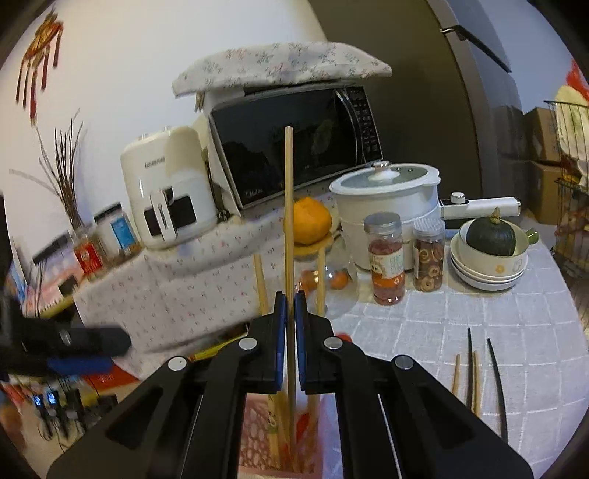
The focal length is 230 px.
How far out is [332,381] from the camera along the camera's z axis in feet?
0.21

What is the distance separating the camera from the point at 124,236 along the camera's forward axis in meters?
0.48

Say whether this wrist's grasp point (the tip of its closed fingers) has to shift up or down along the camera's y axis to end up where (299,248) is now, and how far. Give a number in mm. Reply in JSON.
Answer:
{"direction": "up", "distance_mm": 29}

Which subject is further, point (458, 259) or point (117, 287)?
point (117, 287)

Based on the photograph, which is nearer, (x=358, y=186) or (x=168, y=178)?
(x=358, y=186)

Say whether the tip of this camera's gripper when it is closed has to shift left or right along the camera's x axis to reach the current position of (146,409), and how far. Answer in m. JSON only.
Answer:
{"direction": "left", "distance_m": 0.045}

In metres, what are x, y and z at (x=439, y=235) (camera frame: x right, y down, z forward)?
(0.233, -0.013, 0.300)

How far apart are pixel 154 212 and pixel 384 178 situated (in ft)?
1.59

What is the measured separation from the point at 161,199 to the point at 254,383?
0.47 metres

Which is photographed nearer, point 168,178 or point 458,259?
point 458,259

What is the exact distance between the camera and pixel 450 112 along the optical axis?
459 millimetres

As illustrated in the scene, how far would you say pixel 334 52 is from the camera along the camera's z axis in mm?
446

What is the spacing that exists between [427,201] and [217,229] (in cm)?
47.7

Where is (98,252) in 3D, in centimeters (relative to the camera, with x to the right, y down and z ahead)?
(-51.6, 2.2, 44.5)

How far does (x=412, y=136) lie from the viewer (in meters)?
0.62

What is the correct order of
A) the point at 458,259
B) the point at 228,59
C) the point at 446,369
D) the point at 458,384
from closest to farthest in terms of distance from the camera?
the point at 458,384
the point at 446,369
the point at 458,259
the point at 228,59

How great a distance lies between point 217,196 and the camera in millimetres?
589

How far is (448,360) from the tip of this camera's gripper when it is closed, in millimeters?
250

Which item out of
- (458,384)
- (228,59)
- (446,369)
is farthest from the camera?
(228,59)

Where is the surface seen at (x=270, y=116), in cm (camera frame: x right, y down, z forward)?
(-4.8, -29.3, 46.4)

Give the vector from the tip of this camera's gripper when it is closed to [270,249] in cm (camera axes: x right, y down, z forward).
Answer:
(-5.4, -2.1, 47.2)

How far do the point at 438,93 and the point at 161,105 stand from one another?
3.013 ft

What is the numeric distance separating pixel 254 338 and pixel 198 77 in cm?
47.4

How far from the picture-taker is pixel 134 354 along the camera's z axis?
0.49 meters

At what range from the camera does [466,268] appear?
29.1 centimetres

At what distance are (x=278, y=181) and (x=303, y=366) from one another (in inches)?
19.17

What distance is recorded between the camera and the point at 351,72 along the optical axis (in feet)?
1.53
